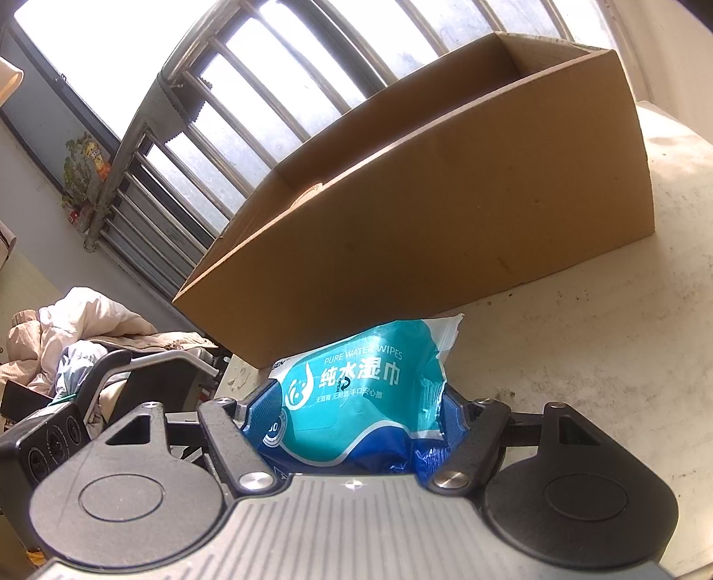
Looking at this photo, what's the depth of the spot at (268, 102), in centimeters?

60.4 cm.

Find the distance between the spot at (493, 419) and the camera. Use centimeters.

8.2 cm.

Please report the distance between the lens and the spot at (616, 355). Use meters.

0.126 m.

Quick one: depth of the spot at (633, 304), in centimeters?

13.2 cm.

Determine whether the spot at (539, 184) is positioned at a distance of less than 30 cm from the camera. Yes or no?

Yes.

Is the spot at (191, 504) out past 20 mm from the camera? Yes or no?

Yes.

